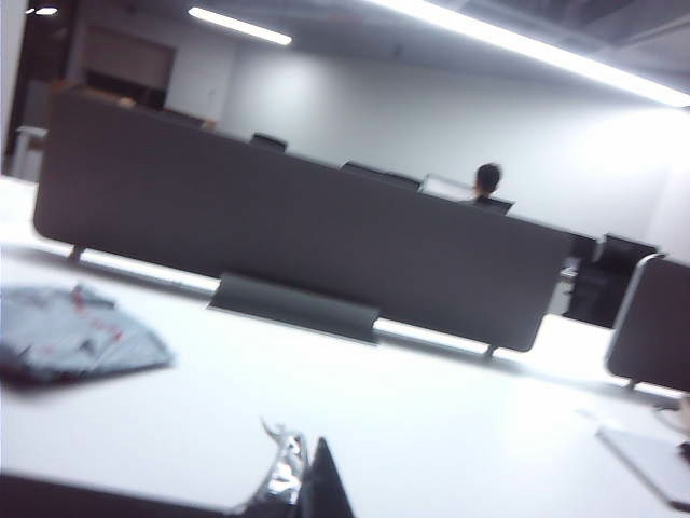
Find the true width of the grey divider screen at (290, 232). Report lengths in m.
0.282 m
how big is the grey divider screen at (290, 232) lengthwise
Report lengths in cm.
118.9 cm
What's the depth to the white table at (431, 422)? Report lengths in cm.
80.5 cm
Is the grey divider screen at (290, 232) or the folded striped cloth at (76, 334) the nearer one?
The folded striped cloth
